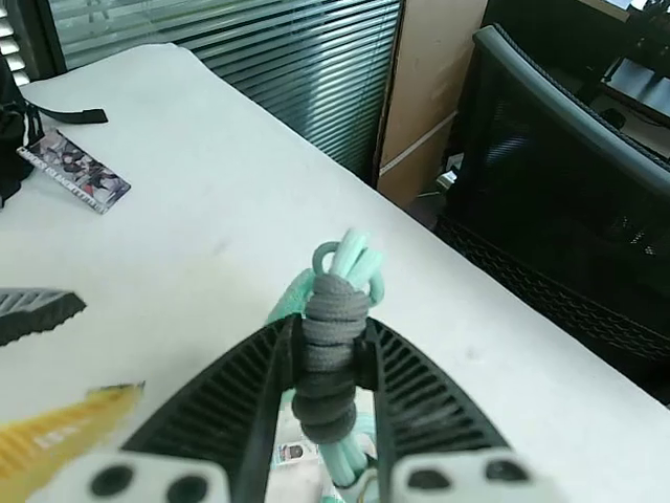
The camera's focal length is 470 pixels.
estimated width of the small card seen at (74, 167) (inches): 1.7
